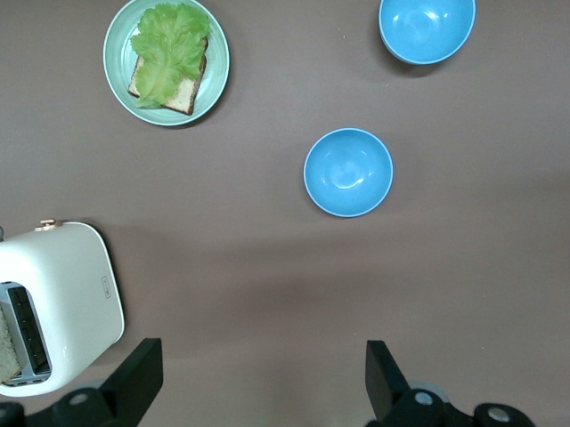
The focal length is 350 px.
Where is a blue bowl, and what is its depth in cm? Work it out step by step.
Location: (349, 168)
Edges: (304, 172), (392, 172)
Size in pixels = 392 − 304 = 88 px
True size ≈ 13.5 cm
Distance from the camera = focal length × true size ÷ size in pixels = 350 × 13.5 ÷ 88 = 53.7 cm
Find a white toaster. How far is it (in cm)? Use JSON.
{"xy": [60, 302], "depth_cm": 46.6}
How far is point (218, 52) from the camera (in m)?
0.54
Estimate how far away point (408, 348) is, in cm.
61.6
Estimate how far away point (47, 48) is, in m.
0.56
